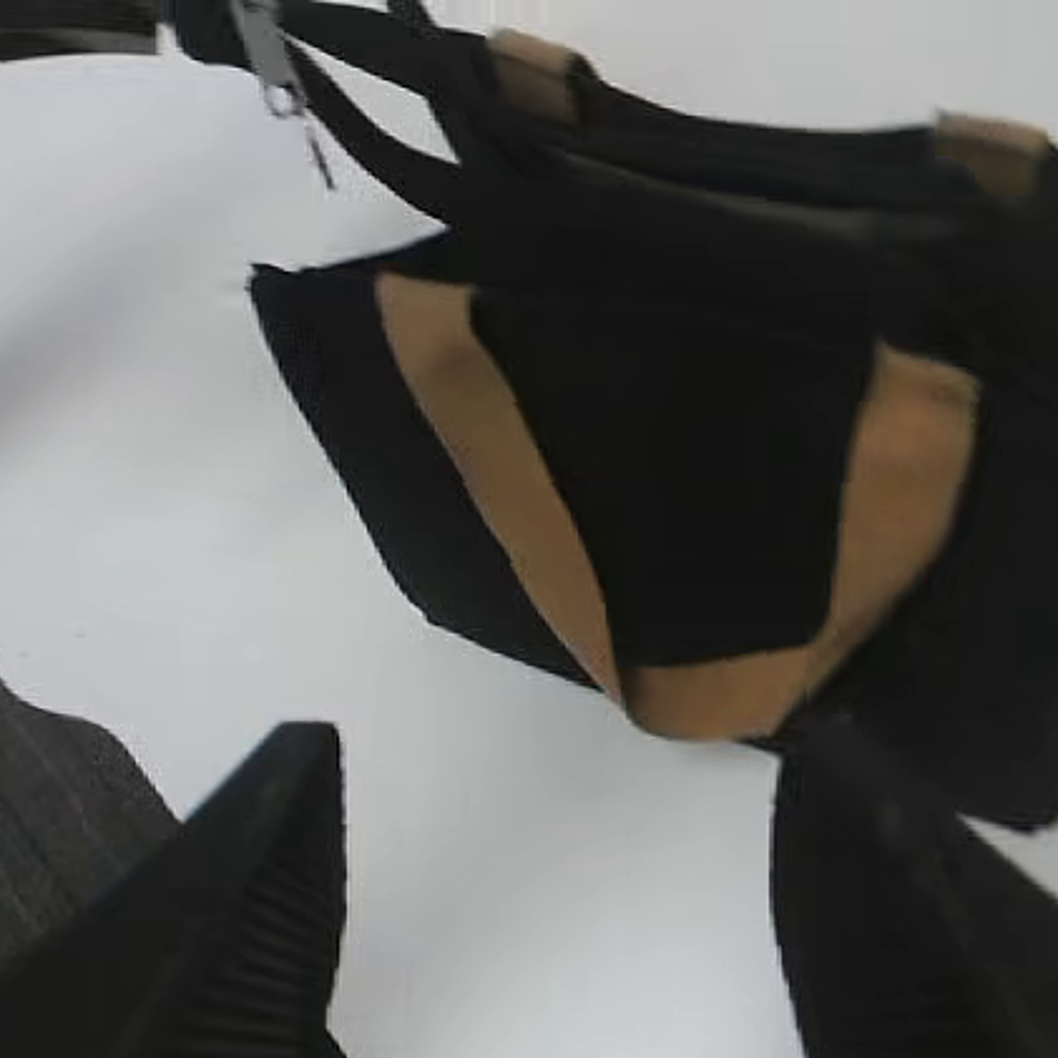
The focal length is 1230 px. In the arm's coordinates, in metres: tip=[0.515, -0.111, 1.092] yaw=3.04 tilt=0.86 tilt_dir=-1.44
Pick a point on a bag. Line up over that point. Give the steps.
Bag: at (767, 428)
Going straight down, the gripper lands at: (795, 997)
Offset right in the picture ≈ 0.016 m (measured parallel to the ground, though from here the point appears left of the landing spot)
Offset up in the picture ≈ 0.127 m
Picture right, in the arm's axes = (cos(yaw), sin(yaw)) = (cos(3.04), sin(3.04)) = (-0.995, 0.101)
Picture up, in the arm's axes = (-sin(yaw), cos(yaw)) = (-0.101, -0.995)
Move = offset right * picture right + offset up * picture up = 0.016 * (-0.995, 0.101) + 0.127 * (-0.101, -0.995) = (-0.029, -0.125) m
Goal = tip + move = (0.515, -0.111) + (-0.029, -0.125) = (0.486, -0.236) m
Distance to move = sqrt((-0.029)^2 + (-0.125)^2) = 0.128 m
Lined up already (within 0.02 m)? 0.128 >= 0.02, so no
